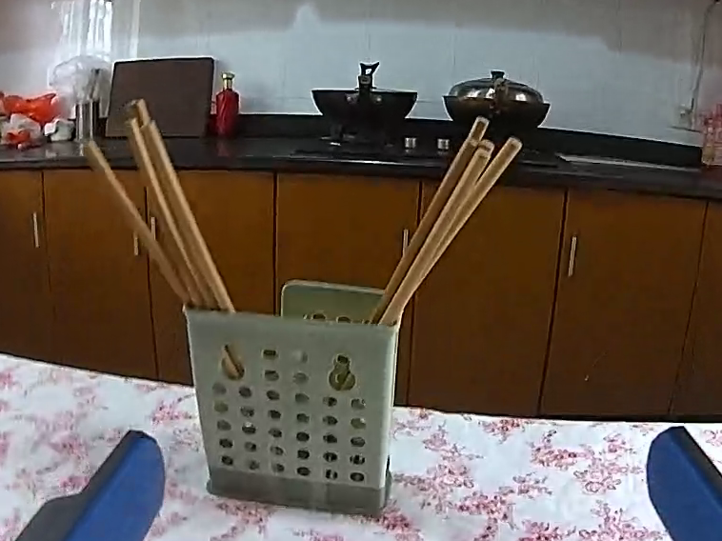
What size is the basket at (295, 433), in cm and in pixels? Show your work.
Actual span ≈ 15.2 cm
Edges: (281, 504), (293, 282)
Apparent span = √((293 − 281)² + (504 − 282)²) = 222 px
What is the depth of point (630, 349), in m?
1.548
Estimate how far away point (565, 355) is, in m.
1.560
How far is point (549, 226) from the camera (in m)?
1.464
